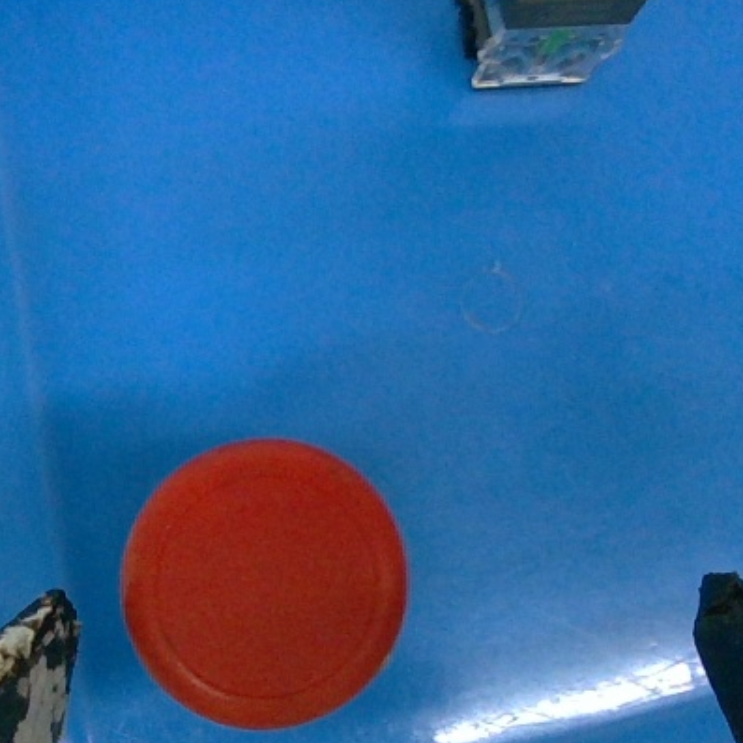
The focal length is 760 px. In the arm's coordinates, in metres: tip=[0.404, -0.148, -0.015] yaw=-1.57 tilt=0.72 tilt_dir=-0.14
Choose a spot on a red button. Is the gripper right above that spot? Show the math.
Red button: pixel (266, 582)
Spot straight below the gripper: (394, 615)
Gap right in the image ~ -0.017 m
Gap up in the image ~ 0.005 m
Image right, in the arm's axes = (cos(yaw), sin(yaw)) = (cos(-1.57), sin(-1.57)) = (0.001, -1.000)
Image up, in the arm's axes = (-sin(yaw), cos(yaw)) = (1.000, 0.001)
Move = gap right * image right + gap up * image up = -0.017 * (0.001, -1.000) + 0.005 * (1.000, 0.001) = (0.005, 0.017) m
New position = tip + move = (0.404, -0.148) + (0.005, 0.017) = (0.409, -0.131) m
Distance to move = sqrt(0.005**2 + 0.017**2) = 0.018 m
Lined up (within 0.02 m)? 0.018 < 0.02, so yes
